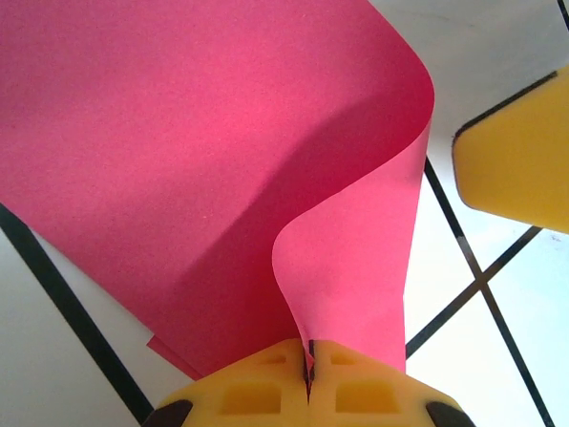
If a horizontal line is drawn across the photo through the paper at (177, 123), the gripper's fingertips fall below it.
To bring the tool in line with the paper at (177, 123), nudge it left.
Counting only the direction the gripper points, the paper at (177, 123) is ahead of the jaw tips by 2 cm.
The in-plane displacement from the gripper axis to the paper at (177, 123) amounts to 3 cm left and 5 cm up.
